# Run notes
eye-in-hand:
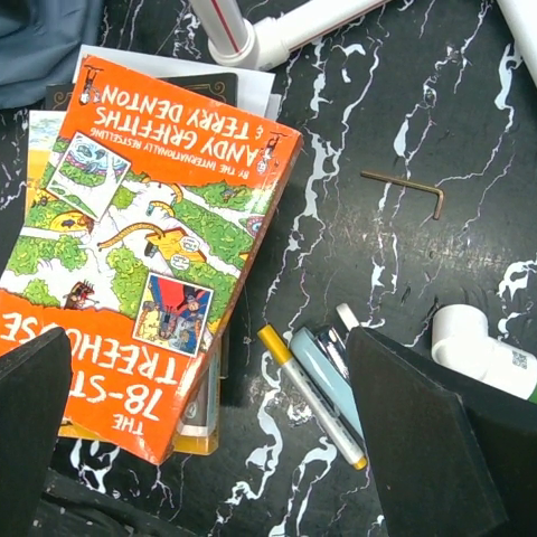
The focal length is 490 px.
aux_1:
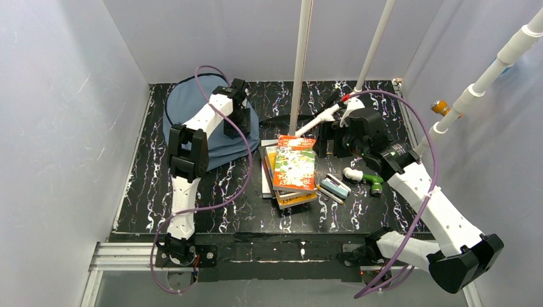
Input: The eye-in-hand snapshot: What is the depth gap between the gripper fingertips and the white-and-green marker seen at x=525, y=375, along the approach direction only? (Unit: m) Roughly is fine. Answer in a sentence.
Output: Measured along the approach axis, the fingertips are short of the white-and-green marker seen at x=525, y=375 by 0.06 metres.
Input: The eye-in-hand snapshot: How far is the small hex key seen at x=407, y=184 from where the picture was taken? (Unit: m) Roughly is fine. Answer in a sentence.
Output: The distance between the lens and the small hex key seen at x=407, y=184 is 0.35 metres.
